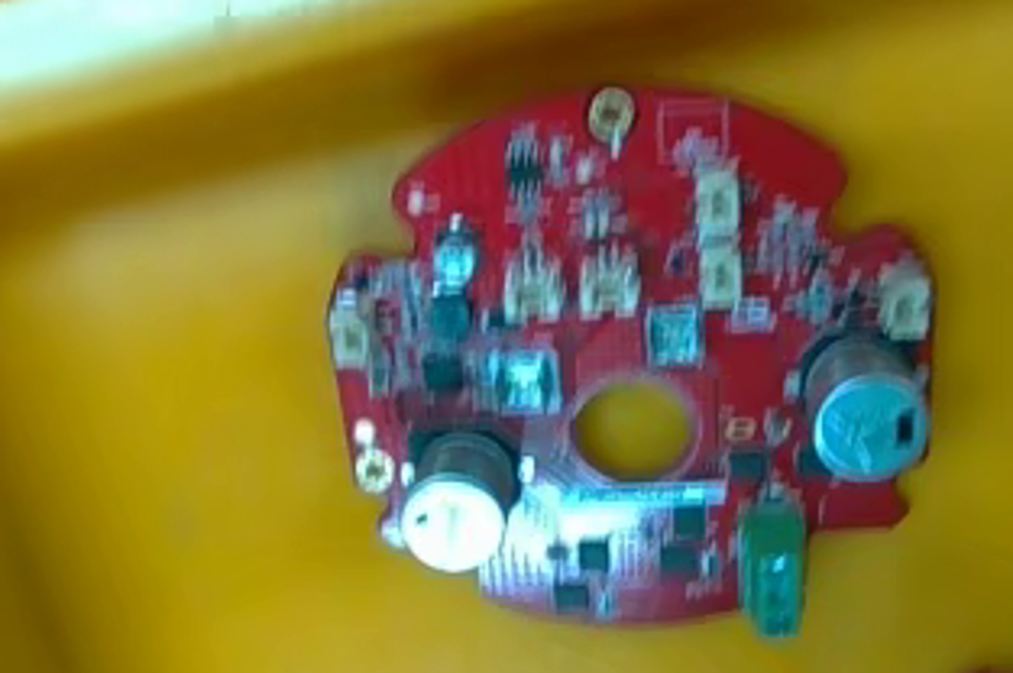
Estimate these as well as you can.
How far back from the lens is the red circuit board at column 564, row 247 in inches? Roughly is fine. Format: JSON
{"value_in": 7}
